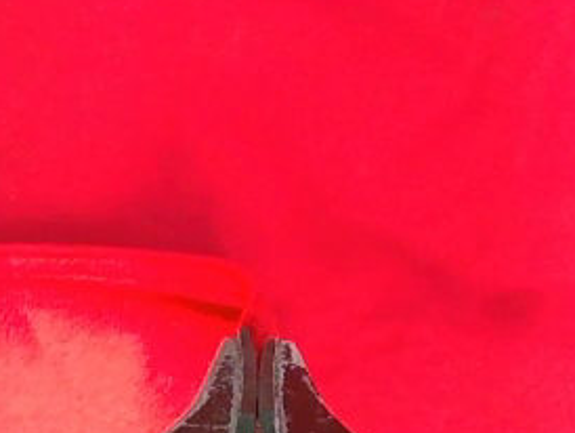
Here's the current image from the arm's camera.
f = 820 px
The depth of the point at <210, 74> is 7 inches.
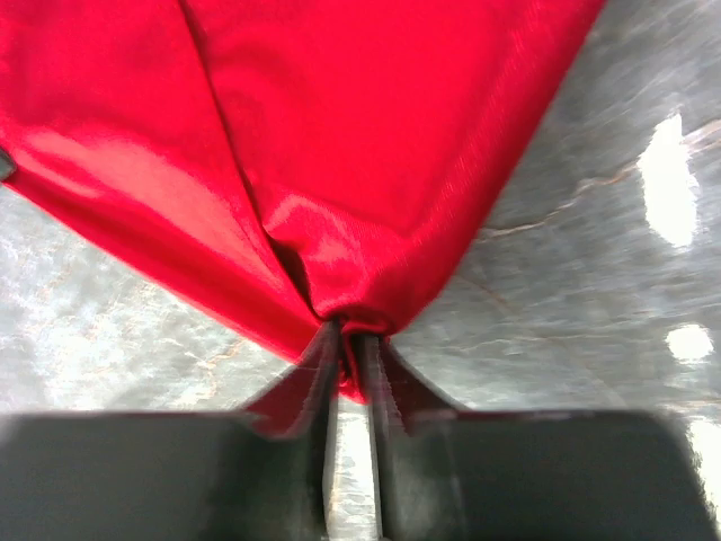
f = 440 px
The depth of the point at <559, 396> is 5 inches.
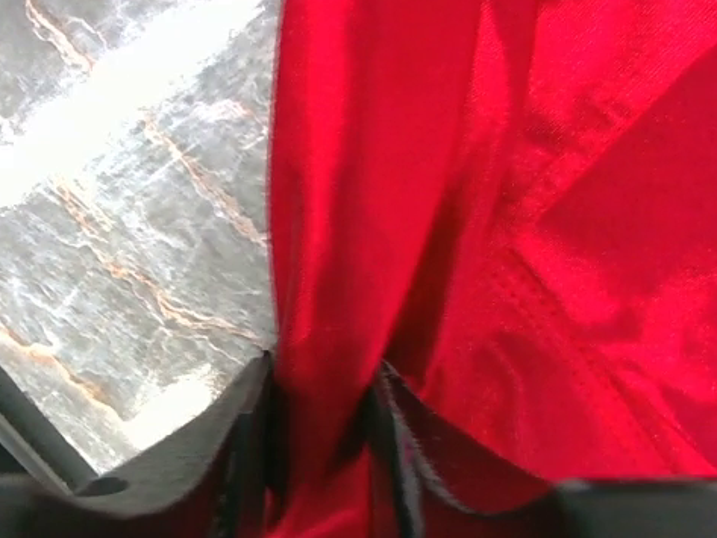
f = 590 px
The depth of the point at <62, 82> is 5 inches.
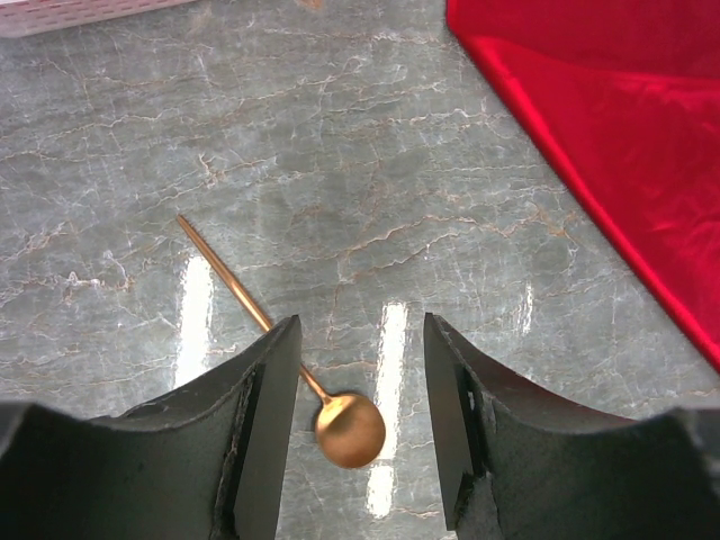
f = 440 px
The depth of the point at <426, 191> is 13 inches.
